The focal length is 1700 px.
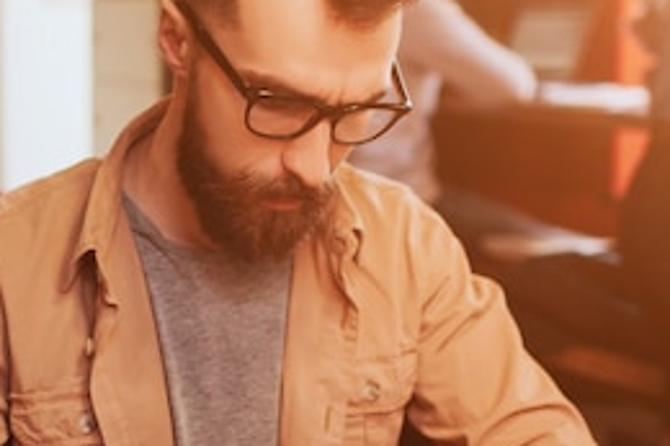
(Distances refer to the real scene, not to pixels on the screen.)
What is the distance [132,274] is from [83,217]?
3.0 inches

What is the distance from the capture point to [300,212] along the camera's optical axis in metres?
1.73

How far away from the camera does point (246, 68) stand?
1.68 m

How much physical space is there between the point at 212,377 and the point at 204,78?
0.31 m

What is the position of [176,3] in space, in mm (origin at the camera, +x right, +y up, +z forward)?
(-162, 223, 1735)

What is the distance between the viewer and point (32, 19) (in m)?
8.45

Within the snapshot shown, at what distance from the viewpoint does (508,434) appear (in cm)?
177

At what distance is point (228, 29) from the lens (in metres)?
1.68

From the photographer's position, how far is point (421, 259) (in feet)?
6.03

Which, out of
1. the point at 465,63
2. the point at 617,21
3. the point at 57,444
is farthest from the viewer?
the point at 617,21

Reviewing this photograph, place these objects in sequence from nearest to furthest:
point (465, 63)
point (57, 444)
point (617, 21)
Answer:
1. point (57, 444)
2. point (465, 63)
3. point (617, 21)

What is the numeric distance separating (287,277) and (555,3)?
3.56 m

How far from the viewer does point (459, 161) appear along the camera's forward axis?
18.7ft

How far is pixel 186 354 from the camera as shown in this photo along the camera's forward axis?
1.75 m

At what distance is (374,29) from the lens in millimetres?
1682

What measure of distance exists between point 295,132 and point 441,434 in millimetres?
377

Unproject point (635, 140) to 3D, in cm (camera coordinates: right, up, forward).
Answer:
(91, 25, 526)

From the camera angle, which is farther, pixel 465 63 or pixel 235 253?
pixel 465 63

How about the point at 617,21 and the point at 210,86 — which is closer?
the point at 210,86

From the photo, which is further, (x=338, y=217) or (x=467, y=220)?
(x=467, y=220)

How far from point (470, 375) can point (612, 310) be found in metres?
1.59

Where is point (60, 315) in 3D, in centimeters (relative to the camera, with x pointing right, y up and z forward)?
(-28, -9, 169)
